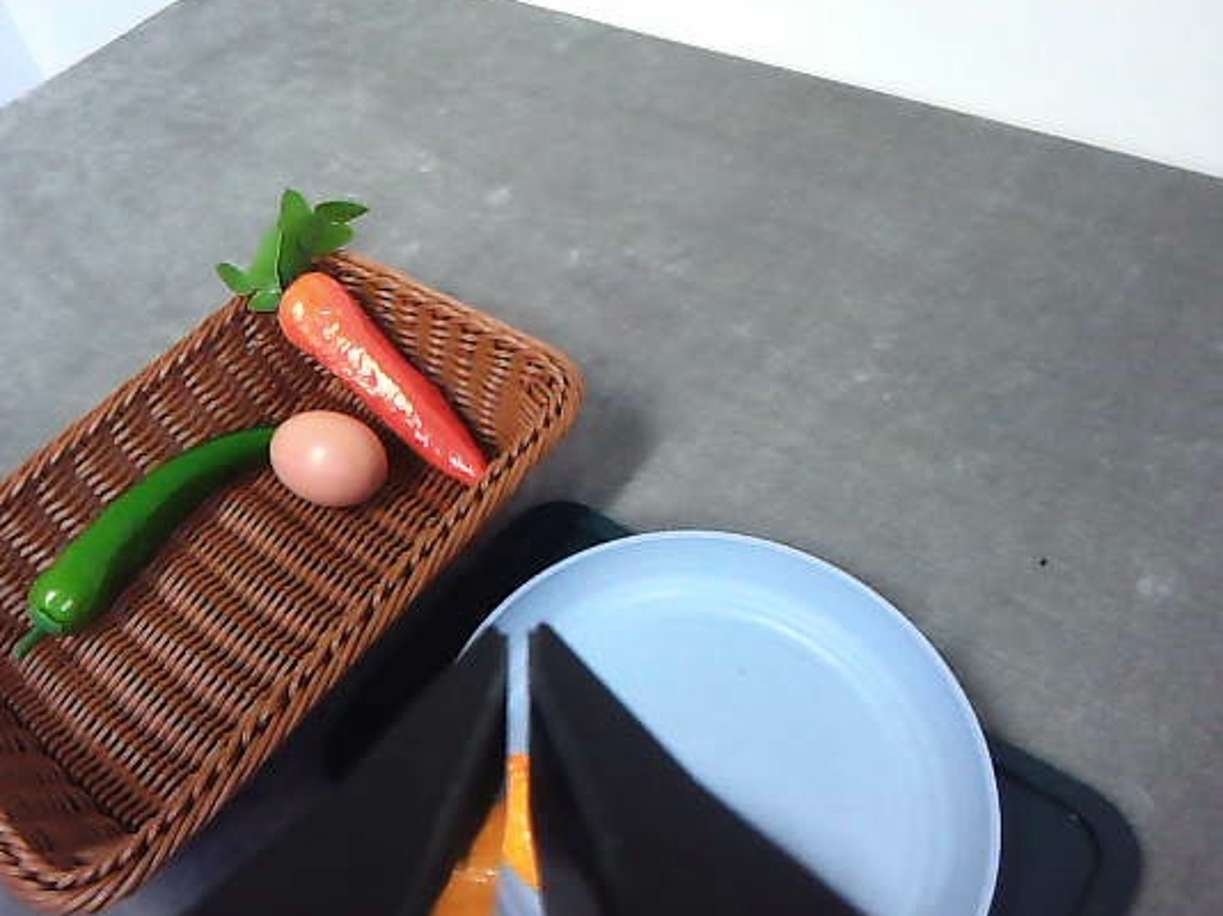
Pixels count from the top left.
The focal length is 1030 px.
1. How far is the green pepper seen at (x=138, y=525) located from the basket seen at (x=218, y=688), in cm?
8.5 cm
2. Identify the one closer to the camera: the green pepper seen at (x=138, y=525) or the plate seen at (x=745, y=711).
the plate
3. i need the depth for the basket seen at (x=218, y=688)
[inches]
17.3 in
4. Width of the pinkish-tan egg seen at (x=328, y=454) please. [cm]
5.3 cm
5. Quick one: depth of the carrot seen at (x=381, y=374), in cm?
49.6 cm
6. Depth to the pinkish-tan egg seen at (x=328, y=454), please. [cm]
46.7 cm
